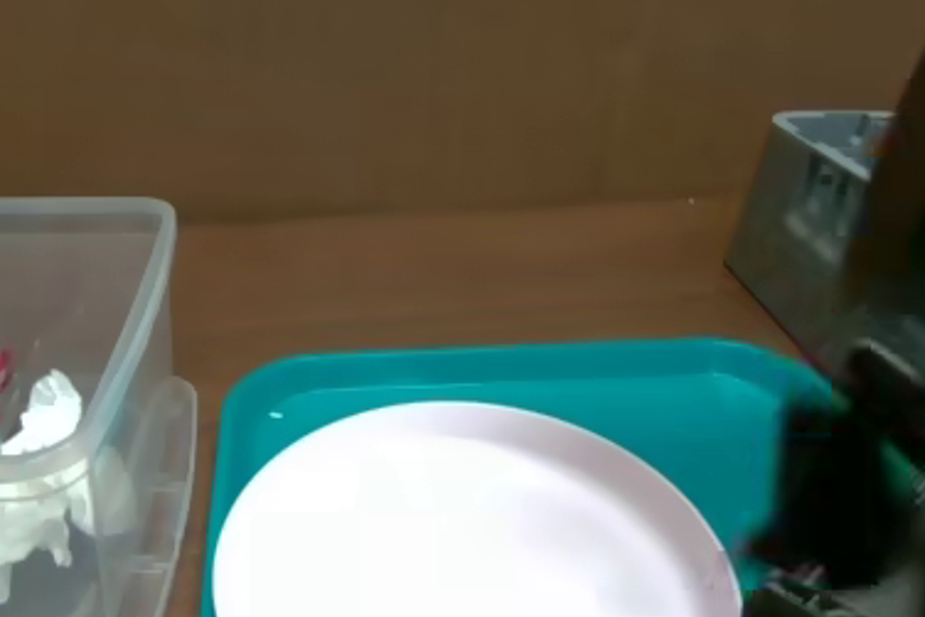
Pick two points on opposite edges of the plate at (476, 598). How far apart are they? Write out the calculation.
Real size ≈ 18.9 cm
Opposite edges: (212, 585), (736, 585)
Apparent size = 736 − 212 = 524 px
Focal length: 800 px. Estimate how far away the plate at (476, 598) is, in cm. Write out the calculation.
Depth = focal length × real size / apparent size = 800 × 18.9 / 524 = 28.9 cm
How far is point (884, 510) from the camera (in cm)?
19.2
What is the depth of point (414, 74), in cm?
57.3
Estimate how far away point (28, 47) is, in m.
0.529
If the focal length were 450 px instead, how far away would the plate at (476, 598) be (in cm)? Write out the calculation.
Depth = focal length × real size / apparent size = 450 × 18.9 / 524 = 16.2 cm
